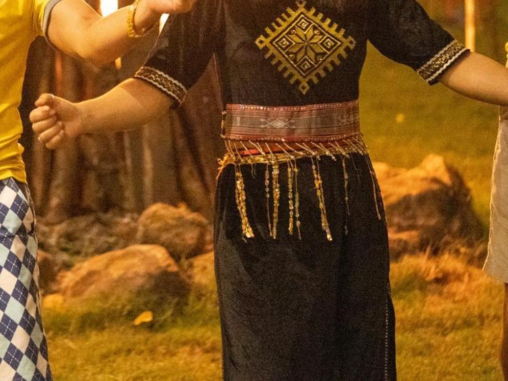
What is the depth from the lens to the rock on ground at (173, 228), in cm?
1116.7
